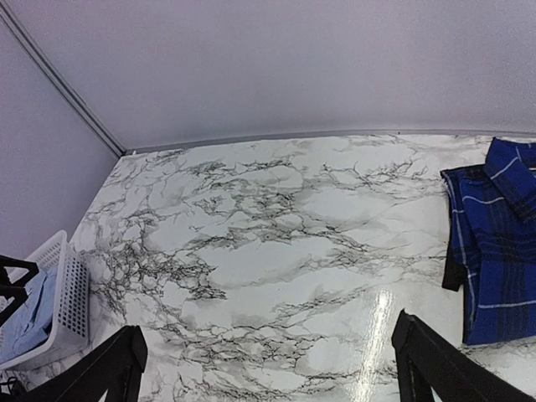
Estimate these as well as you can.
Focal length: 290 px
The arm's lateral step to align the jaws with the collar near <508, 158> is 300 millimetres right.
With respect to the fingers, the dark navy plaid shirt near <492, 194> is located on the right.
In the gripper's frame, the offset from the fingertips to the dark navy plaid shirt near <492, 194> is 267 millimetres right, 22 millimetres down and 172 millimetres forward.
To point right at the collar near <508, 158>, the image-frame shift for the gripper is up.
